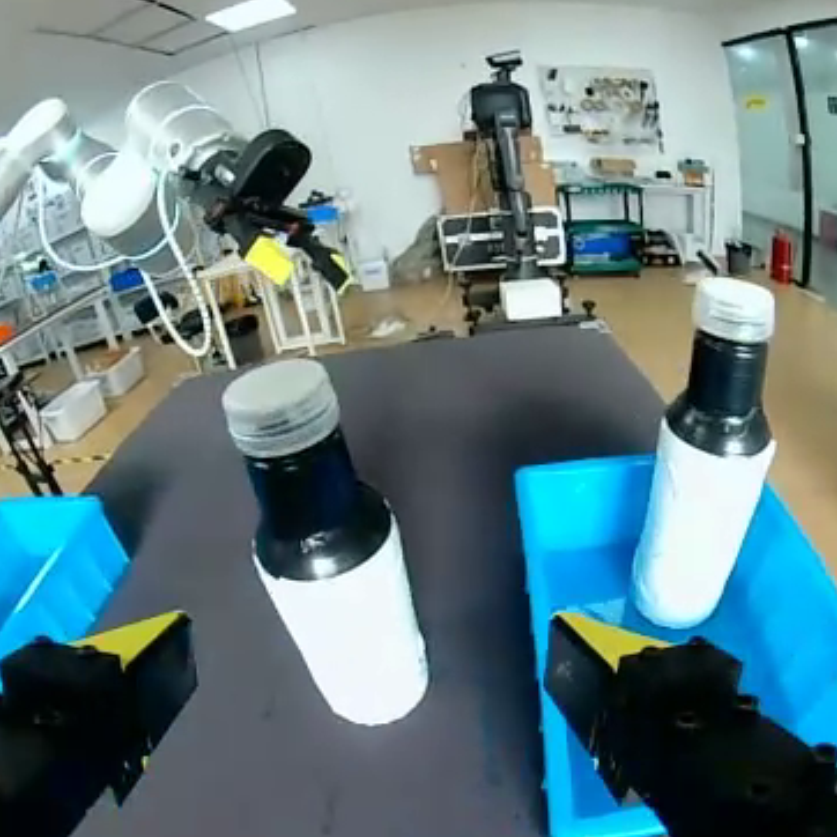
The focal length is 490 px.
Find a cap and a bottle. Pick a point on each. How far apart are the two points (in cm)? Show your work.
Cap: pixel (283, 408), depth ≈ 15.9 cm
Bottle: pixel (329, 546), depth ≈ 18.4 cm
Gap across the image ≈ 5.2 cm
Depth gap = 18.4 - 15.9 = 2.5 cm
Straight-line distance = √(gap across the image² + depth gap²) = √(5.2² + 2.5²) = 5.8 cm
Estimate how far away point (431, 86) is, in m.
3.192
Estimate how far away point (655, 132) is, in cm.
315.5
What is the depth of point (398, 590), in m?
0.209
